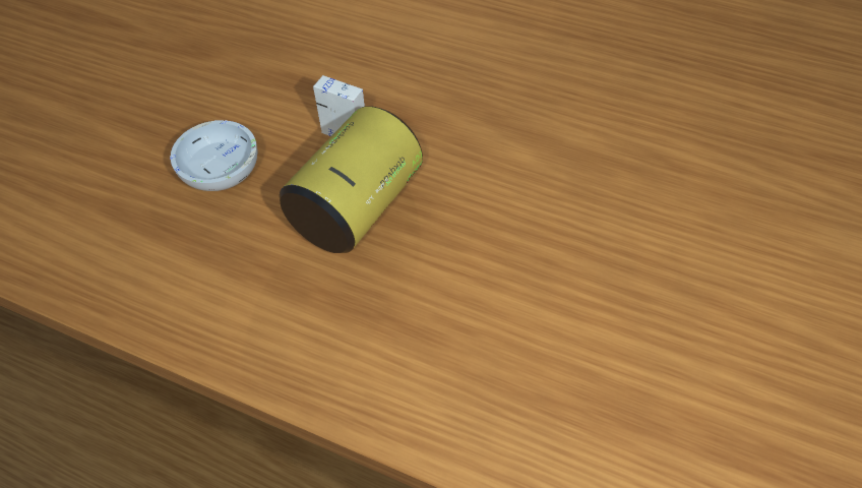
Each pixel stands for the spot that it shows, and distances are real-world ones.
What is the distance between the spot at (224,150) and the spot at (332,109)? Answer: 11.0 centimeters
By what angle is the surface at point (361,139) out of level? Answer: 4 degrees
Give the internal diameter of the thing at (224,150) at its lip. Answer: 6.7 centimeters
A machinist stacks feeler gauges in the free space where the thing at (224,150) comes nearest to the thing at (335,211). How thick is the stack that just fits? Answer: 6.0 centimeters
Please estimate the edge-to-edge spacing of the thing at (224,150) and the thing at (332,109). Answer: 6.2 centimeters
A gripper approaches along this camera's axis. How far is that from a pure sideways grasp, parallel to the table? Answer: 55 degrees
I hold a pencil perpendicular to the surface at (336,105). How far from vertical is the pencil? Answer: 90 degrees
